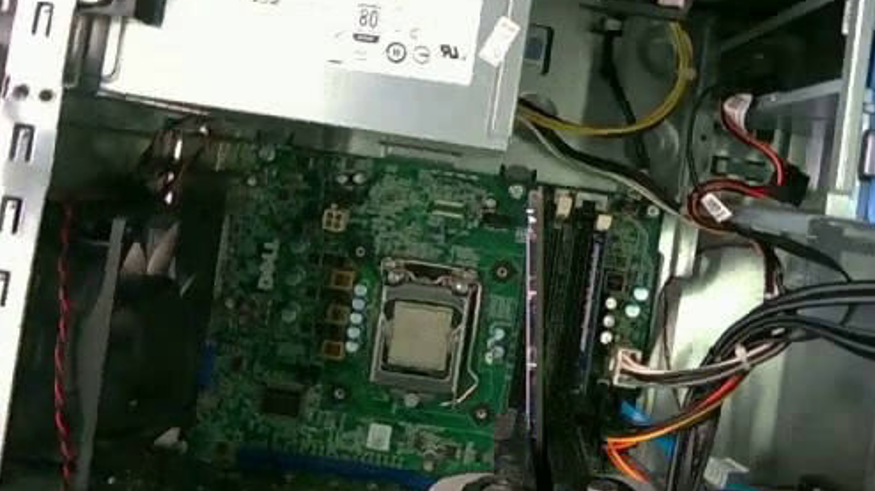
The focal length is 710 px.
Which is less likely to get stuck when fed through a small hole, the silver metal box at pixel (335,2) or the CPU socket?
the CPU socket
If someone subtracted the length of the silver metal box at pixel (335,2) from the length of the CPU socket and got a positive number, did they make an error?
yes
